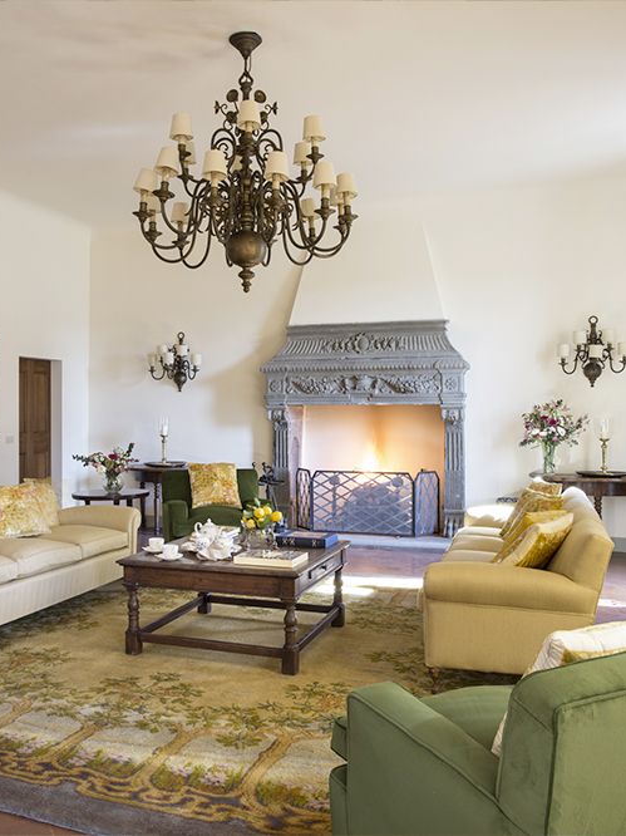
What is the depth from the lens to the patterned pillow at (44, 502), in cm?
554.7
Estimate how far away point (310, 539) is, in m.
4.590
